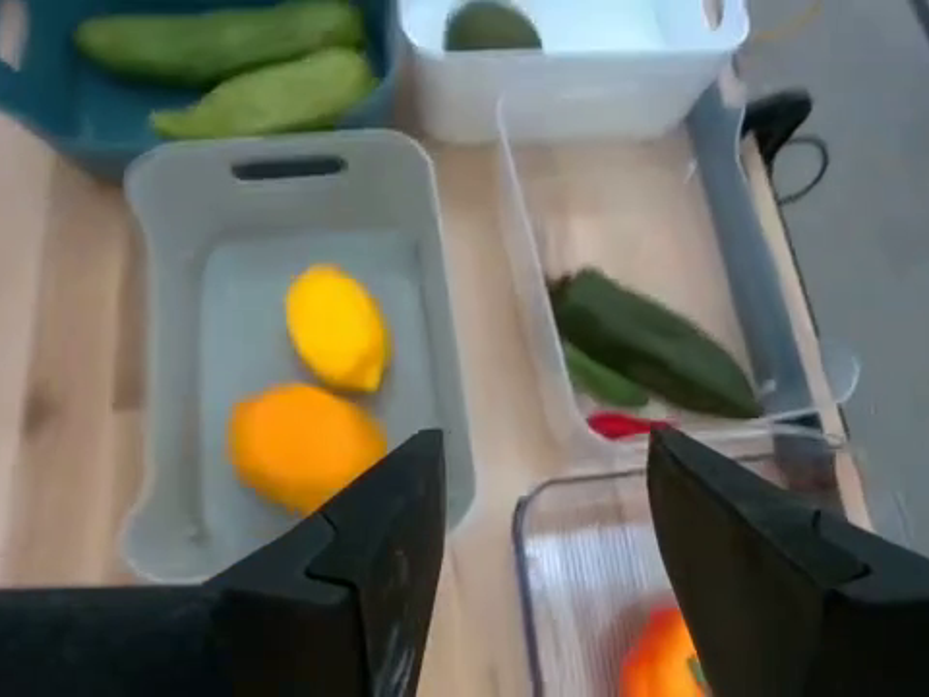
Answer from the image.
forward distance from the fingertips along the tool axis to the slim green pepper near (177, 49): 30.5 centimeters
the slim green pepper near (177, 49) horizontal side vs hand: left
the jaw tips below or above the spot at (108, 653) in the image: above
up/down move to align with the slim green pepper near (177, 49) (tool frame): up by 9.4 centimeters
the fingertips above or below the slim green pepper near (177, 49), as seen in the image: below
